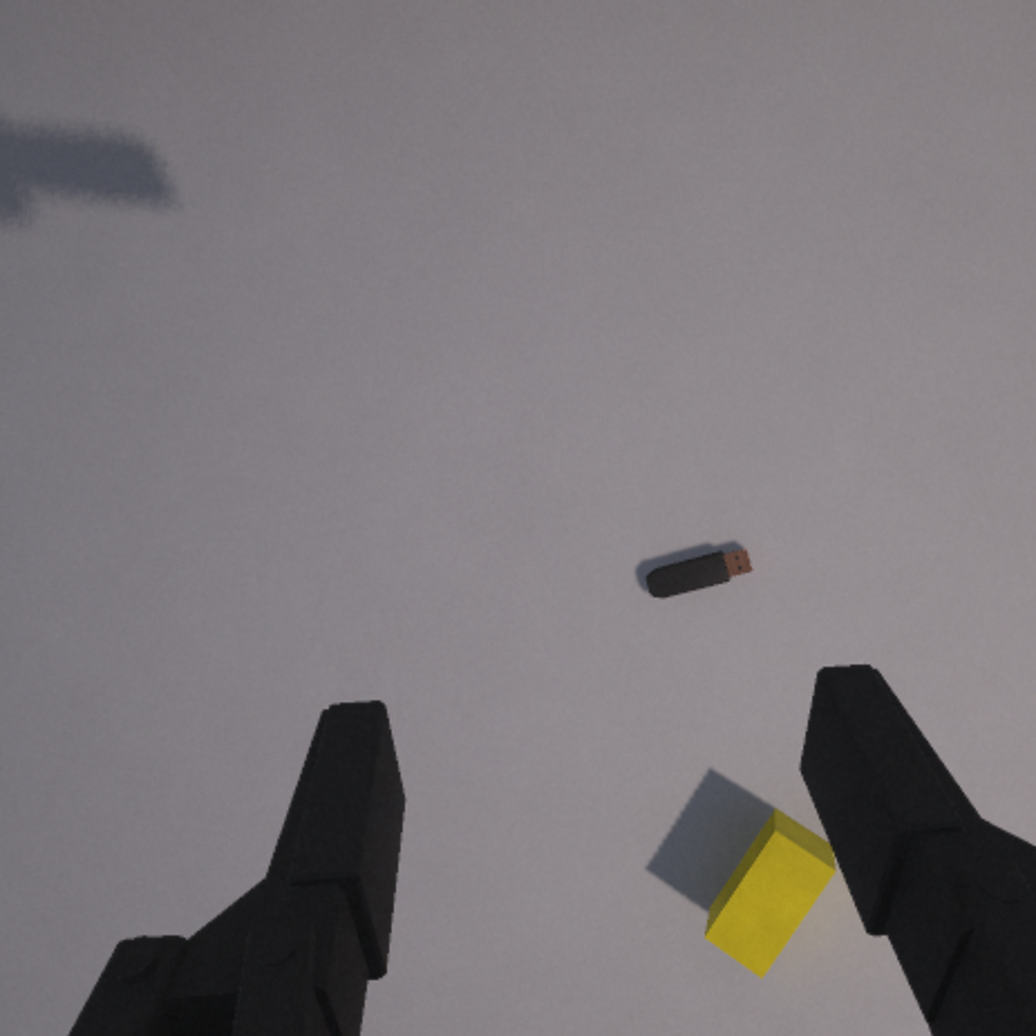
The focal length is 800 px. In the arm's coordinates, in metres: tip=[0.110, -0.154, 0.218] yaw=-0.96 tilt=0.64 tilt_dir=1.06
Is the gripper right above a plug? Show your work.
Plug: pixel (697, 573)
Spot straight below the gripper: (727, 581)
Gap right in the image ≈ -0.014 m
Gap up in the image ≈ 0.005 m
Image right, in the arm's axes = (cos(yaw), sin(yaw)) = (cos(-0.96), sin(-0.96)) = (0.574, -0.819)
Image up, in the arm's axes = (-sin(yaw), cos(yaw)) = (0.819, 0.574)
Move = gap right × image right + gap up × image up = -0.014 × (0.574, -0.819) + 0.005 × (0.819, 0.574) = (-0.004, 0.014) m
New position = tip + move = (0.110, -0.154) + (-0.004, 0.014) = (0.106, -0.140) m
Length of the move = √((-0.004)² + 0.014²) = 0.015 m
Lined up (within 0.02 m)? 0.015 < 0.02, so yes
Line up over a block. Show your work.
Block: pixel (770, 893)
Spot straight below the gripper: (727, 581)
Gap right in the image ≈ 0.012 m
Gap up in the image ≈ -0.148 m
Image right, in the arm's axes = (cos(yaw), sin(yaw)) = (cos(-0.96), sin(-0.96)) = (0.574, -0.819)
Image up, in the arm's axes = (-sin(yaw), cos(yaw)) = (0.819, 0.574)
Move = gap right × image right + gap up × image up = 0.012 × (0.574, -0.819) + (-0.148) × (0.819, 0.574) = (-0.114, -0.095) m
New position = tip + move = (0.110, -0.154) + (-0.114, -0.095) = (-0.004, -0.249) m
Length of the move = √((-0.114)² + (-0.095)²) = 0.148 m
Lined up to begin with (within 0.02 m)? 0.148 ≥ 0.02, so no
